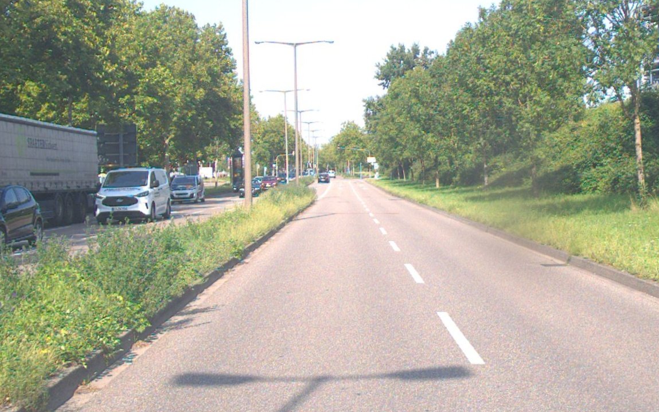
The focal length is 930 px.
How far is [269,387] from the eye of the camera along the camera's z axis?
23.1 feet

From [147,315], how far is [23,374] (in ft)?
10.5

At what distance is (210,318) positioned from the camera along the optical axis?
10571 millimetres

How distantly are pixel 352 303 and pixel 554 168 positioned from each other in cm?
4032

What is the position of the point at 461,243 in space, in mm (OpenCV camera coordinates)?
(3204, 855, 22301)

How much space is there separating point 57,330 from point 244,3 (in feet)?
72.0

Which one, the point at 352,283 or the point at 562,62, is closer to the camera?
the point at 352,283

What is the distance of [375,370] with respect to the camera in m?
7.56

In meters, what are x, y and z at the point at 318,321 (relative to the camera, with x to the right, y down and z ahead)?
(-0.12, 1.20, 10.20)

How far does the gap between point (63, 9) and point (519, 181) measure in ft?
102

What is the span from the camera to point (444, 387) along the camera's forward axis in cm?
702

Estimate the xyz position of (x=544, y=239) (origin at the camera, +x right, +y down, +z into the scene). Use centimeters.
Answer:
(467, 71, 1984)

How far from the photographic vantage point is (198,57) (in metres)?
76.9

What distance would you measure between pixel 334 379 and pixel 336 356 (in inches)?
38.1

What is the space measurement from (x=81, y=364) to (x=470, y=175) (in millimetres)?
71697

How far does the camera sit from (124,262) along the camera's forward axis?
9888 millimetres

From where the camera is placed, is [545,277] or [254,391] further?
[545,277]

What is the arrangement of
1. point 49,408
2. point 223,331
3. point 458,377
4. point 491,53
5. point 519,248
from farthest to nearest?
point 491,53
point 519,248
point 223,331
point 458,377
point 49,408

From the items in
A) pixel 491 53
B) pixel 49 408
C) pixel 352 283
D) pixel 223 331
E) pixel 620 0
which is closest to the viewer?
pixel 49 408

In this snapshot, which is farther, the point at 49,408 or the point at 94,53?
the point at 94,53

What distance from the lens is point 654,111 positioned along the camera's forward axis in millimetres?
41572

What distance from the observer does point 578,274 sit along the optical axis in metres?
14.7

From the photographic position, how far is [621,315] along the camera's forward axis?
33.8ft
